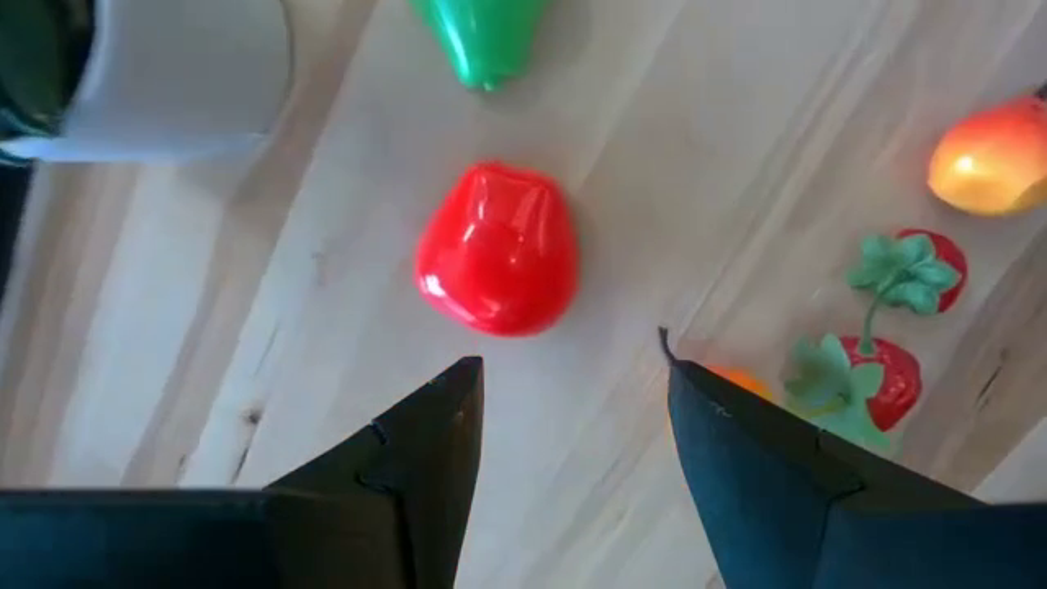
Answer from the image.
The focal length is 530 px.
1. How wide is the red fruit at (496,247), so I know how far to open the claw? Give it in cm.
Roughly 5.3 cm.
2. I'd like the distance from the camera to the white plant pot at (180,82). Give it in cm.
It's roughly 13.5 cm from the lens.
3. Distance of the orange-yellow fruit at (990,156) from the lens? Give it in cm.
Its depth is about 14.3 cm.
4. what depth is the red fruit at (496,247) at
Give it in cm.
I'd estimate 16.2 cm.
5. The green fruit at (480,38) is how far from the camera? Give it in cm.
That's 15.7 cm.
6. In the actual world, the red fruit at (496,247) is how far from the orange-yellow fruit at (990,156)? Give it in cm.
Looks like 13.9 cm.
